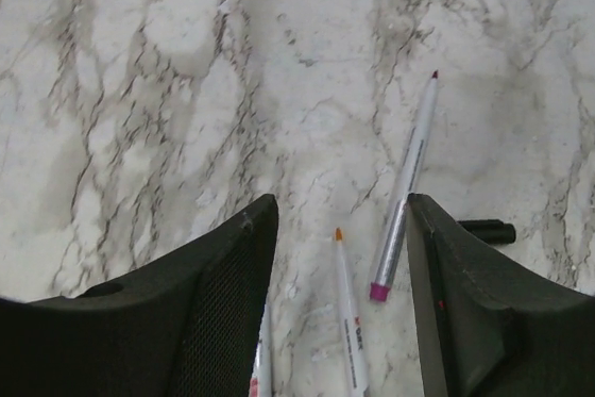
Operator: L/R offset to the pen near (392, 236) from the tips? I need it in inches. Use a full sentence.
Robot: Laterally, the pen near (392, 236) lies away from the gripper tips by 0.9 in right.
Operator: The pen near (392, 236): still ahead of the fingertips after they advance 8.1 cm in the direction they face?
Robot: no
